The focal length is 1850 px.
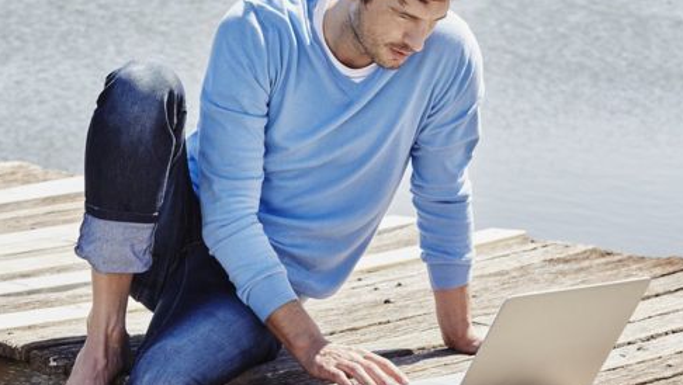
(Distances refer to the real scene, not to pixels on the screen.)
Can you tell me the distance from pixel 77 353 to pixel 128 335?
10 cm

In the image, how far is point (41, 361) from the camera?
3463mm

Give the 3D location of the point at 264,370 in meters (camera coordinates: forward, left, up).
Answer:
(3.34, 0.14, -0.32)

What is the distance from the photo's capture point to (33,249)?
452 centimetres

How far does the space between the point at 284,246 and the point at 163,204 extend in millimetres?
250

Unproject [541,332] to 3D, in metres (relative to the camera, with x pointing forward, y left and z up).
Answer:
(3.04, -0.33, -0.23)

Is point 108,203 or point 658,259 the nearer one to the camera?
point 108,203

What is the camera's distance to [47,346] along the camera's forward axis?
351 centimetres

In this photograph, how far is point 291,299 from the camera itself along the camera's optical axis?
10.4ft

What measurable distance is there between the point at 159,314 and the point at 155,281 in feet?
0.25

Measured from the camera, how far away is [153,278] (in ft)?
11.0

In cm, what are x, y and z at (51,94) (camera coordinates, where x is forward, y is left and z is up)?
(916, 144, 48)

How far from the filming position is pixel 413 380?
11.0 ft

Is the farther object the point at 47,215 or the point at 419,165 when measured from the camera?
the point at 47,215

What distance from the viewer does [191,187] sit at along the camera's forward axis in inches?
131

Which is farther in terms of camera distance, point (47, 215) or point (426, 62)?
point (47, 215)

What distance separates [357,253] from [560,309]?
58 centimetres

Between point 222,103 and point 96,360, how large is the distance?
51 centimetres

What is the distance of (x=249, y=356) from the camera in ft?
10.7

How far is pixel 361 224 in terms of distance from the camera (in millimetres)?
3419

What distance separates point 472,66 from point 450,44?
0.07 meters
